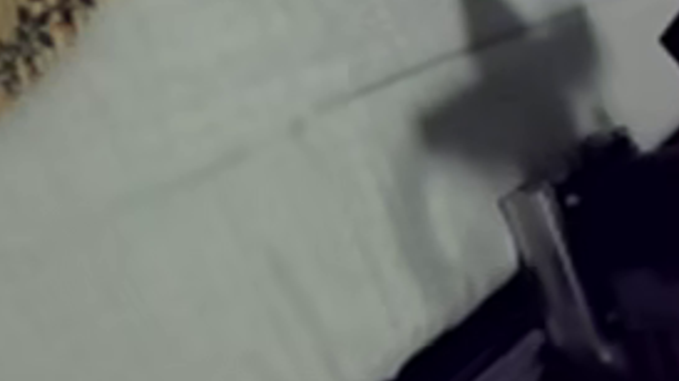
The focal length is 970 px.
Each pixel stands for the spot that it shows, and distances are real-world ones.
Straight-line distance, point (570, 185) to point (58, 262): 11.3 inches.
The distance between the camera and point (312, 115) comes out to 18.2 inches.
The depth at point (58, 262) is 14.7 inches.
The estimated distance from point (366, 327) to point (560, 315) is 5.3 inches.
